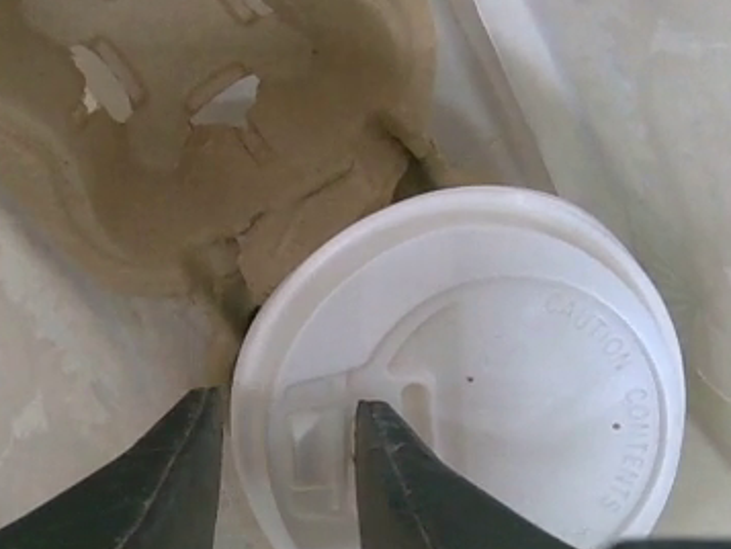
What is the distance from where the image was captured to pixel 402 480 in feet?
0.32

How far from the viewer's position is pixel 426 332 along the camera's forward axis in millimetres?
145

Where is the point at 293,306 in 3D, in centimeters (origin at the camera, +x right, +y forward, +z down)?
(-1.3, 14.0, 0.6)

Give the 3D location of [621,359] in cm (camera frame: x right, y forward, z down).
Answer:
(4.7, 15.2, 1.6)

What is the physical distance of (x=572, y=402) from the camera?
5.98 inches

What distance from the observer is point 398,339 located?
14.4cm

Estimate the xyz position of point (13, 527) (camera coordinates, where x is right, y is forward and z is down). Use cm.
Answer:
(-3.7, 7.9, 2.6)

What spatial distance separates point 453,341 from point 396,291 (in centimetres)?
1.4

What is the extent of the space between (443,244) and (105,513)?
78 mm

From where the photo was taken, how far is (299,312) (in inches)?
5.49

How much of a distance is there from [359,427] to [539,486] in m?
0.04

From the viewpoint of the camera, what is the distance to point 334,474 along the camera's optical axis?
0.475 ft

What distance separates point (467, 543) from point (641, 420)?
86mm

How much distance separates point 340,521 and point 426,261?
5.1cm

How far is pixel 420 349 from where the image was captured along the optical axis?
0.15 m

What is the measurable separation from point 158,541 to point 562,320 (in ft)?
0.30

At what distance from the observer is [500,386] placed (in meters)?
0.15

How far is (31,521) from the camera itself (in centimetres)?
8.2
